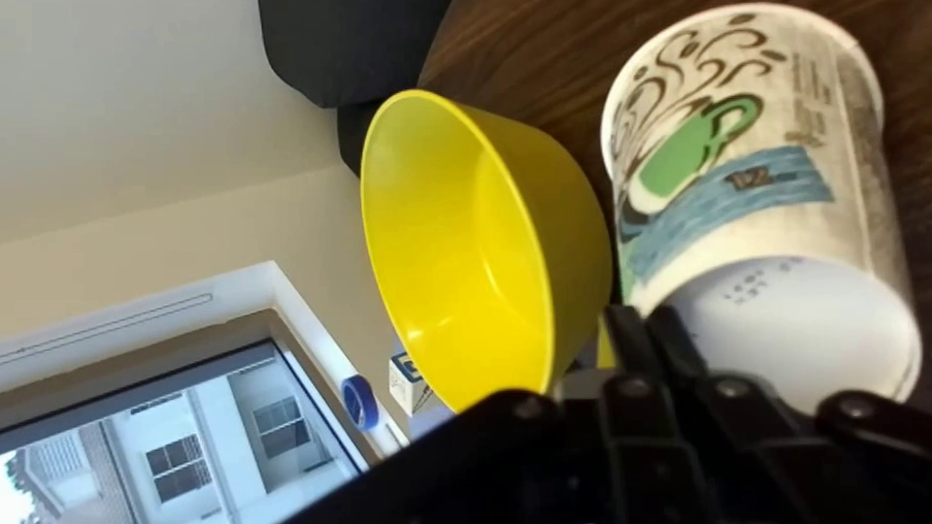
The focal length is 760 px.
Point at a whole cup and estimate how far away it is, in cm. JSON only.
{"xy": [743, 106], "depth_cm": 18.2}
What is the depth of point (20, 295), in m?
1.394
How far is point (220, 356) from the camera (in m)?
1.555
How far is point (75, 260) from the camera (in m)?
1.485
